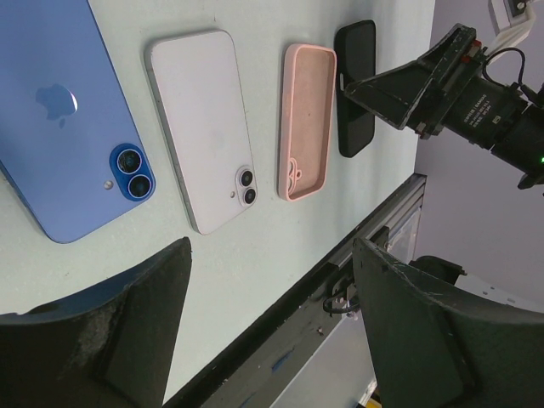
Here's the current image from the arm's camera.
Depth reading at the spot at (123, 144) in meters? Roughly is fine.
~0.20 meters
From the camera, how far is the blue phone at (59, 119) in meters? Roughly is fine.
~0.17 meters
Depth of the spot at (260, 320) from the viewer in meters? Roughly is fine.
~0.39 meters
